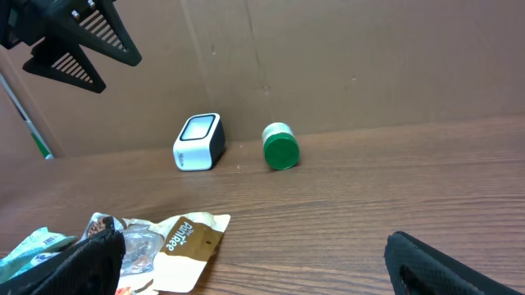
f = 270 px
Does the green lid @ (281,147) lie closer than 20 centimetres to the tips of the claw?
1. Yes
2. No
2. No
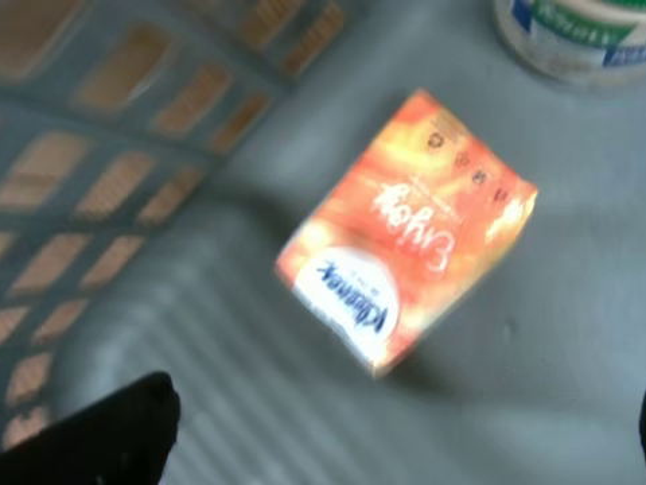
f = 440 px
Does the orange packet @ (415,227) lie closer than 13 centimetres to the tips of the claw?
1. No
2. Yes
2. Yes
